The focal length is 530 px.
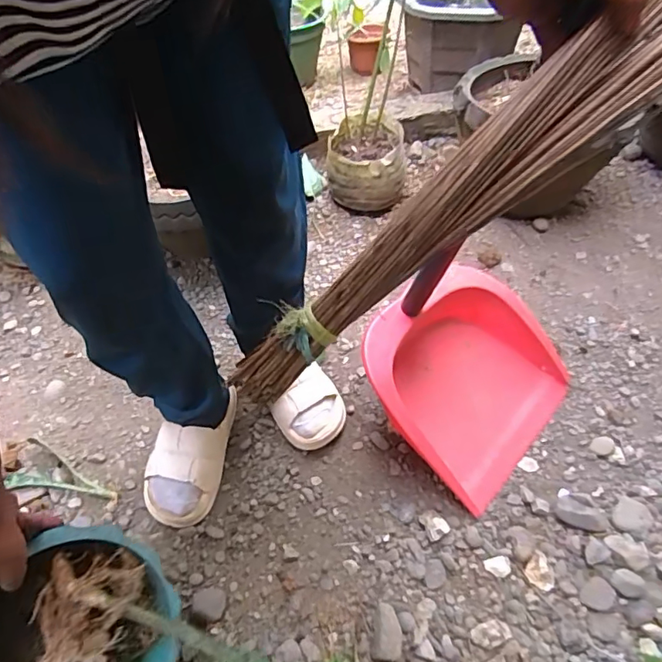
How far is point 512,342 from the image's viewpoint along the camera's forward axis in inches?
33.84

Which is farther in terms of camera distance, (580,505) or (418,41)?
(418,41)

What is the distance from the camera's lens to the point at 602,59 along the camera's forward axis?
14.69 inches

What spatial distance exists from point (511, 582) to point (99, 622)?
0.488 metres

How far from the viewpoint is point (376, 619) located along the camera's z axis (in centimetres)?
65.2

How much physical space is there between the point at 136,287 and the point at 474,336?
54.9 centimetres

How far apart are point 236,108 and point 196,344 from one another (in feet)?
0.888

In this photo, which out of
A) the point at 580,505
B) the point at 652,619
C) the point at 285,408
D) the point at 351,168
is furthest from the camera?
the point at 351,168

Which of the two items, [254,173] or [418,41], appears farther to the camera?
[418,41]

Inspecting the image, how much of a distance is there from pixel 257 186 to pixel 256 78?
0.110 m

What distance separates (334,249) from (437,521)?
0.559 meters

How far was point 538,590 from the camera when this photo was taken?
68.2cm

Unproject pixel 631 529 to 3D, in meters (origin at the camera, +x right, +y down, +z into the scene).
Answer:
(0.387, 0.256, 0.721)

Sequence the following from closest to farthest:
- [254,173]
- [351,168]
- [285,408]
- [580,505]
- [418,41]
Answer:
[254,173] → [580,505] → [285,408] → [351,168] → [418,41]

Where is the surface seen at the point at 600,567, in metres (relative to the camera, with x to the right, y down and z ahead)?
(0.329, 0.290, 0.683)

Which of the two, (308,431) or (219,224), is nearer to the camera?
(219,224)

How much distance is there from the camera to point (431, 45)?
1258mm

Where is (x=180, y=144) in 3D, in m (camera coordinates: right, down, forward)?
(-0.160, -0.197, 0.549)

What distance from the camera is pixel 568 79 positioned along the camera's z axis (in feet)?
1.253

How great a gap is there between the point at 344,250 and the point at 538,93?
68.7 centimetres

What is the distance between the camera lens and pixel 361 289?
458mm

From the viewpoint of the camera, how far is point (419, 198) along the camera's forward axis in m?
0.435

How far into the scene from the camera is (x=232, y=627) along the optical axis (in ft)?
2.121
